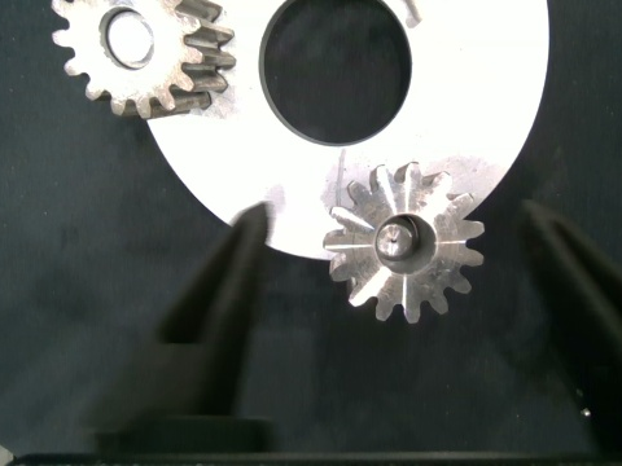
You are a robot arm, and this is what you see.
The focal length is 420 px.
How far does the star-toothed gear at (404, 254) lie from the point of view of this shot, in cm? 11.6 cm.
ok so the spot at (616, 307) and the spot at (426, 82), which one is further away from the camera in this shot The spot at (426, 82).
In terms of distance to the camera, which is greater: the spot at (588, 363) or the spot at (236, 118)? The spot at (236, 118).
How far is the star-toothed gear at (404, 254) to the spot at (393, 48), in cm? 7.2 cm.
